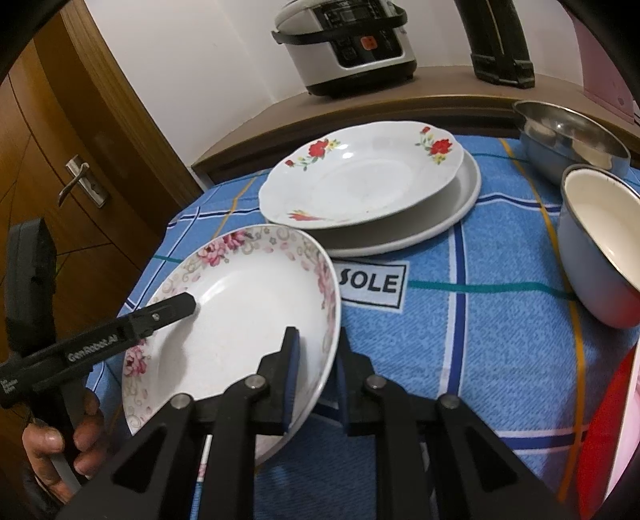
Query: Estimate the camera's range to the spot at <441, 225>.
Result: Looks like 13.3 cm.
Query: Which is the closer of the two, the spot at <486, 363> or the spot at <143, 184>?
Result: It looks like the spot at <486, 363> is nearer.
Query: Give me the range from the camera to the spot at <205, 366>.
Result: Somewhere near 14.7 cm.
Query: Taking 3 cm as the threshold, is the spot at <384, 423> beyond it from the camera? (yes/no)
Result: Yes
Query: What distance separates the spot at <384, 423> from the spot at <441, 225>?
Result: About 11.8 cm.
